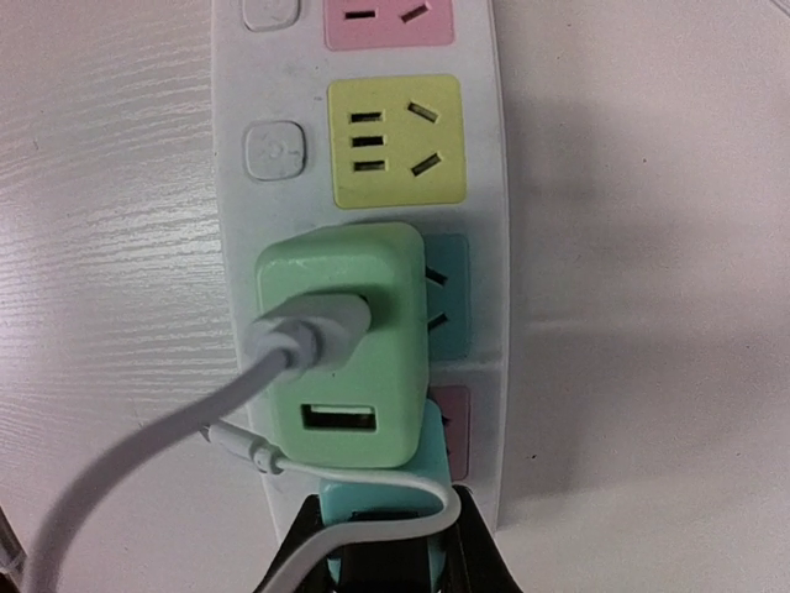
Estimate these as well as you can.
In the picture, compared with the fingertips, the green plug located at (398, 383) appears higher.
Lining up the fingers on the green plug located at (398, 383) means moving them 0.2 cm right and 4.8 cm up.
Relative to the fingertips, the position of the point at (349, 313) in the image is higher.
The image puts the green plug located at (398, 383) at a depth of 6.4 cm.
